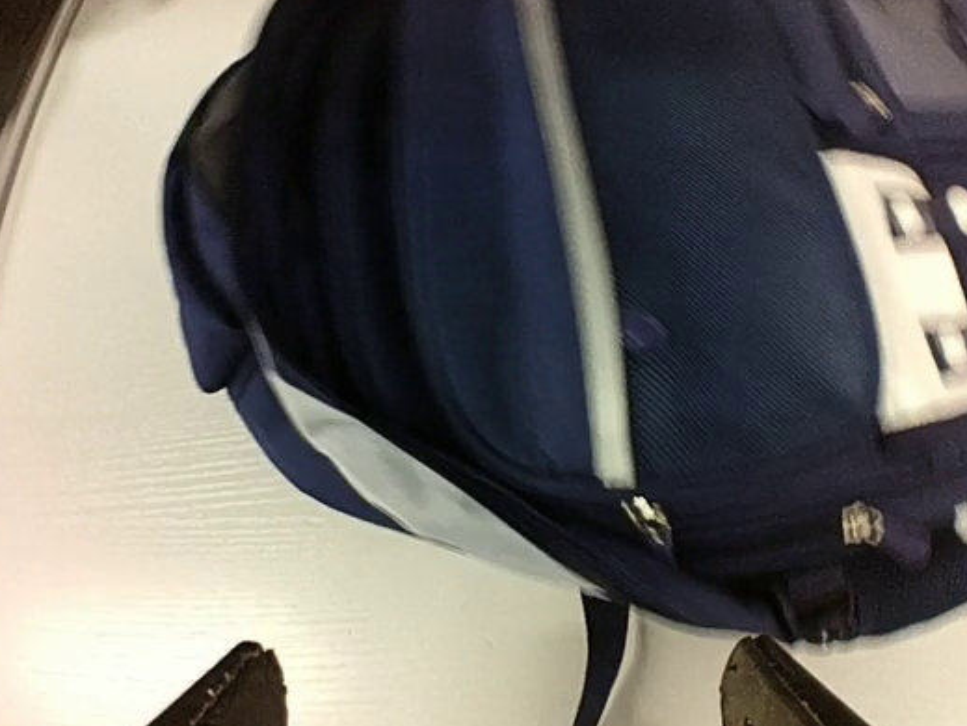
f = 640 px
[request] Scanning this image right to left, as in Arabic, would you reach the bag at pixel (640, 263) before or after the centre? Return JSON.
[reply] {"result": "before"}
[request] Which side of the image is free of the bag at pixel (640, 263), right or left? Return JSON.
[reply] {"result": "left"}
